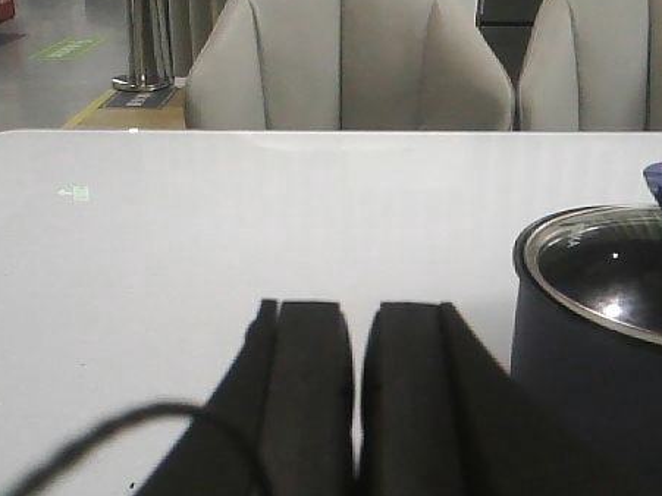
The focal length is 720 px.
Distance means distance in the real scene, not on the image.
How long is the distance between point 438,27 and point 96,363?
31.70 inches

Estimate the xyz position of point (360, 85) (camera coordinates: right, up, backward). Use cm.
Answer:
(4.6, 25.7, -112.4)

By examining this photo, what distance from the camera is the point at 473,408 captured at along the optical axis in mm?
86

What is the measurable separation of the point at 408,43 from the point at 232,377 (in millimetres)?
1058

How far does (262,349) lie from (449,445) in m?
0.03

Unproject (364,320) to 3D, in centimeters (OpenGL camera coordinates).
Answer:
(2.3, -4.9, -49.1)

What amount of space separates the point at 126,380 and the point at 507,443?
38.2 centimetres

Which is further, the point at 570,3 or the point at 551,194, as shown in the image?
the point at 570,3

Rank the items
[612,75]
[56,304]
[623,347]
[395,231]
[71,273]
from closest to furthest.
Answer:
[623,347]
[56,304]
[71,273]
[395,231]
[612,75]

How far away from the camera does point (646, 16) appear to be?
113.0 centimetres

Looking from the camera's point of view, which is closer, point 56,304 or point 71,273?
point 56,304

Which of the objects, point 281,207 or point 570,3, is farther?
point 570,3

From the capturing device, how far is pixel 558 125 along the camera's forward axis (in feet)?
3.56

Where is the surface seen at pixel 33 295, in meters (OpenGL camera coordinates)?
(-0.208, -0.032, -0.519)

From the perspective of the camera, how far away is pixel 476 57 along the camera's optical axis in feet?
3.44

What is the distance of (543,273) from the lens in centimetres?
36.3

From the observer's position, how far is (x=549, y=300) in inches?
13.44

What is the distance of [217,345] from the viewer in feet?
1.52

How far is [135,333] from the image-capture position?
0.48 meters

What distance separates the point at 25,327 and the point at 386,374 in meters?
0.44

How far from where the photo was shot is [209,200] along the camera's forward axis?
67.4 centimetres

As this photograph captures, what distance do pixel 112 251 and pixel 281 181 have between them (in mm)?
199

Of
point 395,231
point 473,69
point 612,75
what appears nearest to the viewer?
point 395,231
